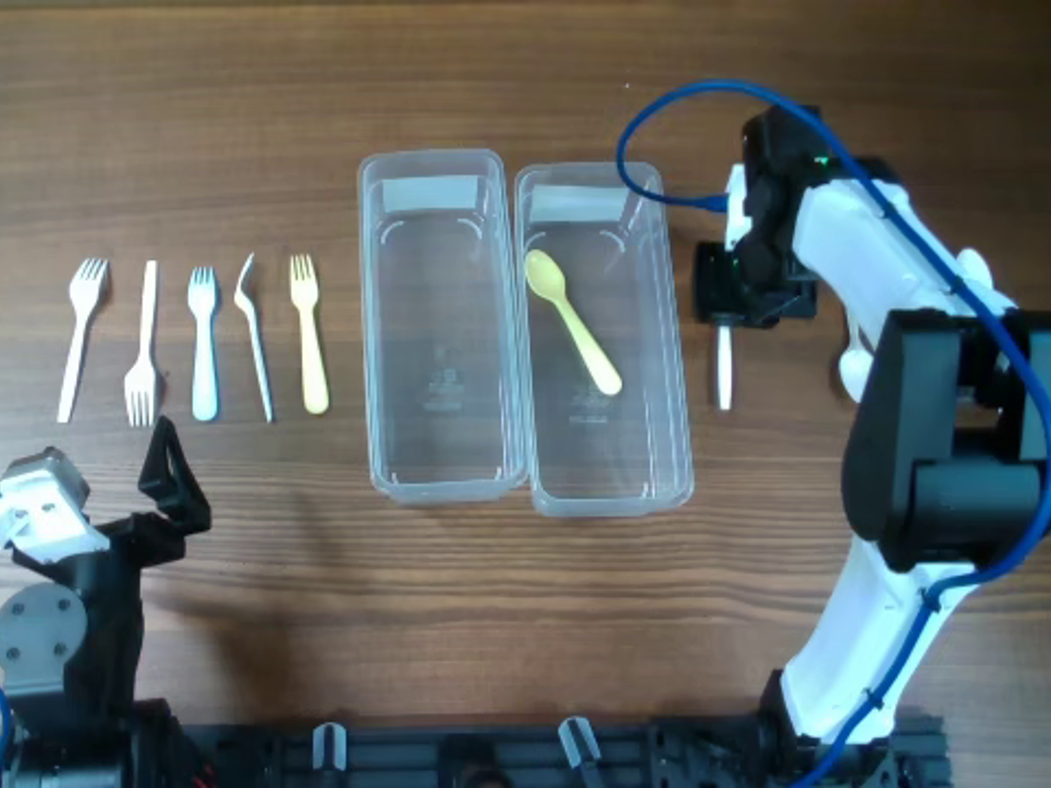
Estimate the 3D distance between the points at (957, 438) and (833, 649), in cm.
17.7
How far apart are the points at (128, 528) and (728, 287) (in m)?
0.527
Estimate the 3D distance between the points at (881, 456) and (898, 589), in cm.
8.9
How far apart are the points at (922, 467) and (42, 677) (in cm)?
49.2
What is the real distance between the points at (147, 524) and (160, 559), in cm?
5.0
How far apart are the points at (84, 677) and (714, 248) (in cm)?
60.7
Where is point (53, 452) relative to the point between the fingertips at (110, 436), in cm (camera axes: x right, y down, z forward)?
-4.5, 1.2, 0.4
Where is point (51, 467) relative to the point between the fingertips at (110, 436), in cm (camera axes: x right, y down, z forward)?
-4.4, 2.3, -0.3
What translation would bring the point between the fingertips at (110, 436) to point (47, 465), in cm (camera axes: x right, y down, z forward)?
-4.5, 2.1, -0.7
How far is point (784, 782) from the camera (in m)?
0.739
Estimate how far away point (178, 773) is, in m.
0.709
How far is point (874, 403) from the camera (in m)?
0.533
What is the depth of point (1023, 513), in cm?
51.4
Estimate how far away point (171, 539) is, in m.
0.707
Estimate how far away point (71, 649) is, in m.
0.575
